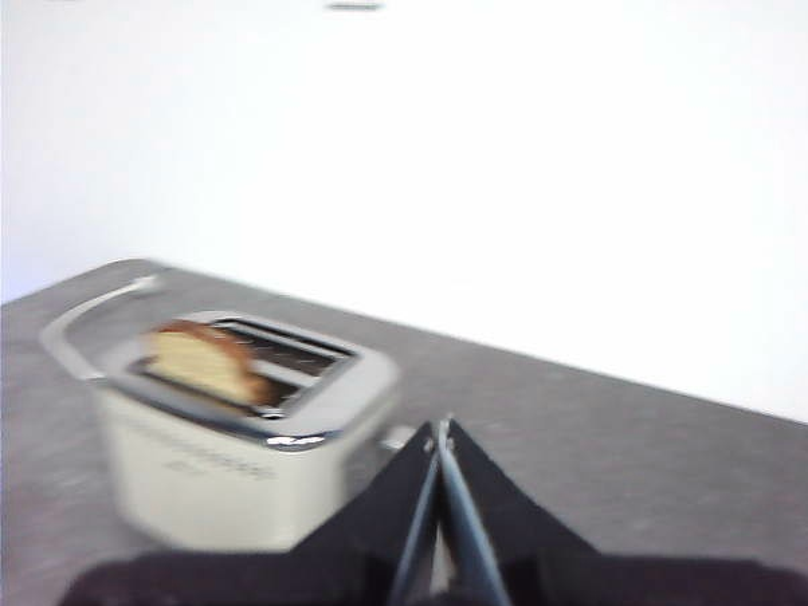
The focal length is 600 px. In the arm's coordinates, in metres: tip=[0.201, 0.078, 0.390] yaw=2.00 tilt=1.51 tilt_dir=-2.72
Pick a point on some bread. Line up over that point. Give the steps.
Bread: at (197, 355)
Spot straight below the gripper: below the picture
Gap right in the picture ≈ -0.179 m
Gap up in the picture ≈ 0.332 m
Picture right, in the arm's axes = (cos(yaw), sin(yaw)) = (cos(2.00), sin(2.00)) = (-0.416, 0.909)
Picture up, in the arm's axes = (-sin(yaw), cos(yaw)) = (-0.909, -0.416)
Move = gap right × picture right + gap up × picture up = -0.179 × (-0.416, 0.909) + 0.332 × (-0.909, -0.416) = (-0.227, -0.301) m
New position = tip + move = (0.201, 0.078) + (-0.227, -0.301) = (-0.026, -0.223) m
Length of the move = √((-0.227)² + (-0.301)²) = 0.377 m
Lined up to begin with (within 0.02 m)? 0.377 ≥ 0.02, so no
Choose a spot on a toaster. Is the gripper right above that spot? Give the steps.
Toaster: at (212, 472)
Spot straight below the gripper: below the picture
Gap right in the picture ≈ -0.157 m
Gap up in the picture ≈ 0.287 m
Picture right, in the arm's axes = (cos(yaw), sin(yaw)) = (cos(2.00), sin(2.00)) = (-0.416, 0.909)
Picture up, in the arm's axes = (-sin(yaw), cos(yaw)) = (-0.909, -0.416)
Move = gap right × picture right + gap up × picture up = -0.157 × (-0.416, 0.909) + 0.287 × (-0.909, -0.416) = (-0.196, -0.262) m
New position = tip + move = (0.201, 0.078) + (-0.196, -0.262) = (0.005, -0.184) m
Length of the move = √((-0.196)² + (-0.262)²) = 0.327 m
Lined up (within 0.02 m)? 0.327 ≥ 0.02, so no
